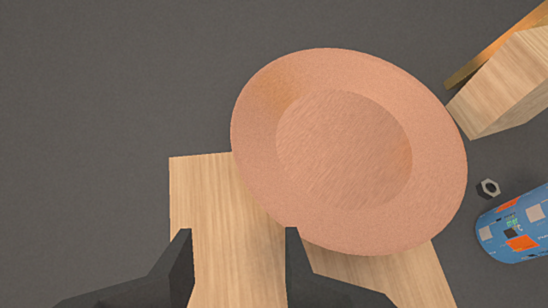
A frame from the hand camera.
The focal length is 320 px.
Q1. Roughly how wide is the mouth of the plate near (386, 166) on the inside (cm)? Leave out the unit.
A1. 25.7

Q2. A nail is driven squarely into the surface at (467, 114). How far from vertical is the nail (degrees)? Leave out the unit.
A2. 90

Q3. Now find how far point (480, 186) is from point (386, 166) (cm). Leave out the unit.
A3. 10.4

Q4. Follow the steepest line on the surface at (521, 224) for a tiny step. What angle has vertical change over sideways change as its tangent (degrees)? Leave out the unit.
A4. 90

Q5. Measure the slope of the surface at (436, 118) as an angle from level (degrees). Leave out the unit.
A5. 24

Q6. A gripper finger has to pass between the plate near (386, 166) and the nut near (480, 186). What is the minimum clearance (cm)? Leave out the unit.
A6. 2.8

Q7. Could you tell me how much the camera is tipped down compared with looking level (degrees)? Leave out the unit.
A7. 60

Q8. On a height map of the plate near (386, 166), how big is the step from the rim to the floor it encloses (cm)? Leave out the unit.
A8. 2.1

